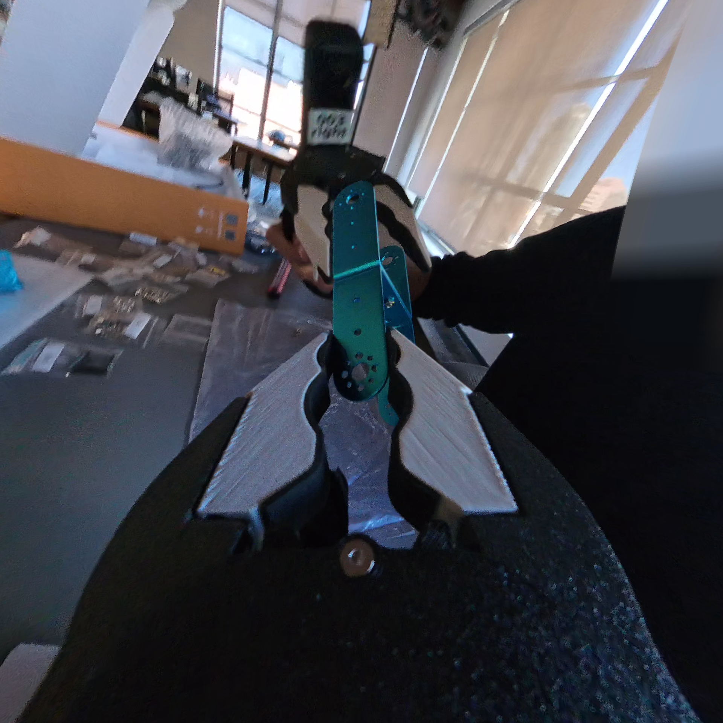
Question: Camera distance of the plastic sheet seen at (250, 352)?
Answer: 13.0 inches or so.

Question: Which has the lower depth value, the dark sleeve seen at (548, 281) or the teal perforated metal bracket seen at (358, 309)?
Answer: The teal perforated metal bracket.

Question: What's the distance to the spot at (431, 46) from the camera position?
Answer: It's 179.1 inches away.

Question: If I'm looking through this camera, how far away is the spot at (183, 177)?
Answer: About 21.6 inches from the camera.

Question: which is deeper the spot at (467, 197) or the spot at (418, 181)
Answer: The spot at (418, 181) lies farther out.

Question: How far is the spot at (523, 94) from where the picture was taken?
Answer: I'd say 110.7 inches.

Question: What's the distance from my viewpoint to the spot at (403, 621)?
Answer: It's 1.7 inches away.

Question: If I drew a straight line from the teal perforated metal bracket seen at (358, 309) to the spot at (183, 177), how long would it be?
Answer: 24.0 inches

